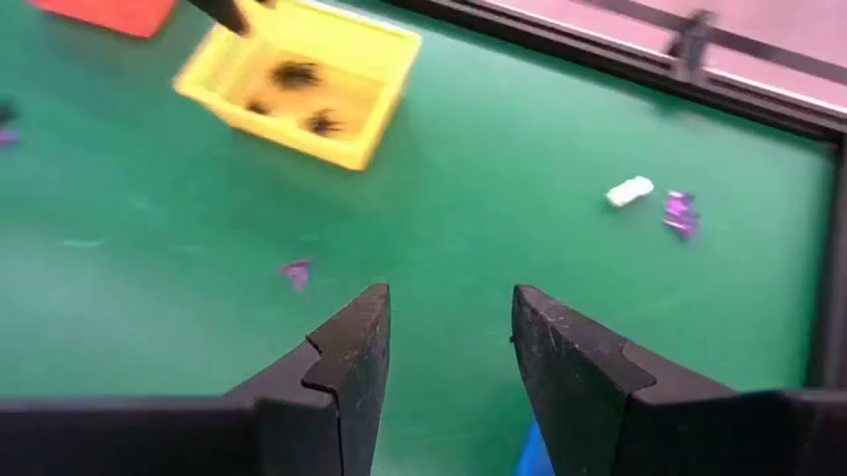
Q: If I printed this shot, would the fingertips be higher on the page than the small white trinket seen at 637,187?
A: no
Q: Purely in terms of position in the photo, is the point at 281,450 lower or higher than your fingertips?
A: lower
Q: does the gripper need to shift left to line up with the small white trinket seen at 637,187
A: no
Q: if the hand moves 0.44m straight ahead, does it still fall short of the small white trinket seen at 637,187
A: no
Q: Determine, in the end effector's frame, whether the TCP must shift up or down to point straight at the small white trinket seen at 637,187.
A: down
